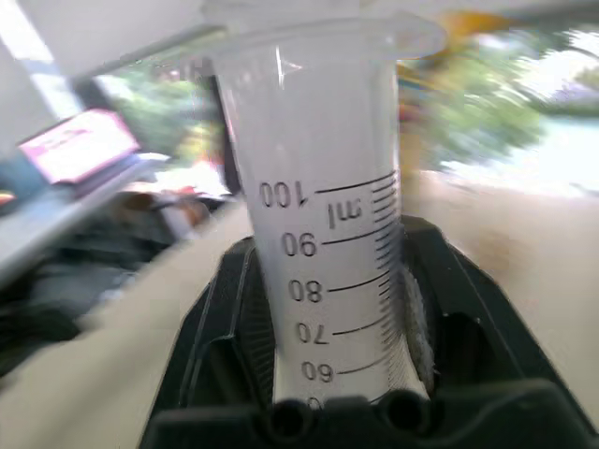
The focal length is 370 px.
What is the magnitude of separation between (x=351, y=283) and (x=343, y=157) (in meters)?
0.026

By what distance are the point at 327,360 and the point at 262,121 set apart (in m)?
0.053

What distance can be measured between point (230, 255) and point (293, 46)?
0.147 feet

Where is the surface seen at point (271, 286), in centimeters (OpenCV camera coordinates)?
(-0.5, 1.4, 8.1)

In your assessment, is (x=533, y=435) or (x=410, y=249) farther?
(x=410, y=249)

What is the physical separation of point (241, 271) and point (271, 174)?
0.021m

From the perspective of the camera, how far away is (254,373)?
0.211 ft

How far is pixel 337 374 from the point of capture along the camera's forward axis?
0.082 metres

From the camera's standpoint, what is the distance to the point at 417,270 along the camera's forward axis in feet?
0.240

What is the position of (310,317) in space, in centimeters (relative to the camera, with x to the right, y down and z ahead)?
(0.3, 2.0, 8.0)

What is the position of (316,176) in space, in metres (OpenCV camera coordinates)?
(0.004, -0.009, 0.069)

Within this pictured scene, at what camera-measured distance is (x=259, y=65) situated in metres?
0.066

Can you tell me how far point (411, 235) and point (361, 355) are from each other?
0.029m

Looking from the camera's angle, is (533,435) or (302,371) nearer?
(533,435)

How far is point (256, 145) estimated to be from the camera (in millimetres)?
71

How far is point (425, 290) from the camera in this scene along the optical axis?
0.069m

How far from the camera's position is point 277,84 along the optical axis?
6.6cm

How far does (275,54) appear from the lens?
65 millimetres

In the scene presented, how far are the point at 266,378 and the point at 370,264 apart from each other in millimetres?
30

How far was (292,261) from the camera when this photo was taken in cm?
7.5
